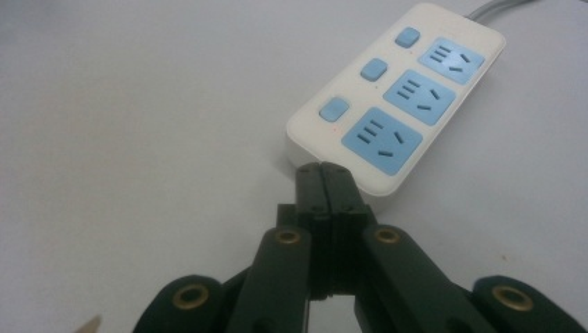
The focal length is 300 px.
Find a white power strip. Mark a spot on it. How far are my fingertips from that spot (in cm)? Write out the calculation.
Where the fingertips would meet: at (317, 183), depth ≈ 11.2 cm
White power strip: at (368, 125), depth ≈ 17.0 cm
Ahead = object depth − fingertip depth = 17.0 − 11.2 = 5.8 cm
Right of the fingertips ≈ 3.3 cm
Down from the fingertips ≈ -2.9 cm
Total distance = √(ahead² + right² + down²) = √(5.8² + 3.3² + (-2.9)²) = 7.3 cm
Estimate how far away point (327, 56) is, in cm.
24.1
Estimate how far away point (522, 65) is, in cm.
23.8
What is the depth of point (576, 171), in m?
0.192
